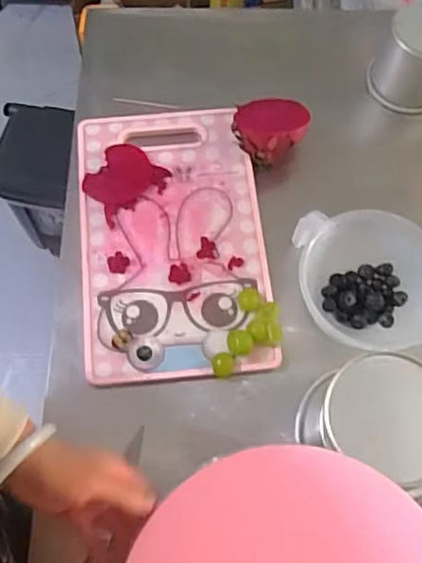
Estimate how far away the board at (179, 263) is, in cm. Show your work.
Edge pixels: (179, 111), (179, 378)
True size ≈ 33.1 cm
Size in pixels = 378 − 111 = 267 px
Focal length ≈ 610 px
Distance = focal length × true size ÷ size in pixels = 610 × 33.1 ÷ 267 = 75.6 cm
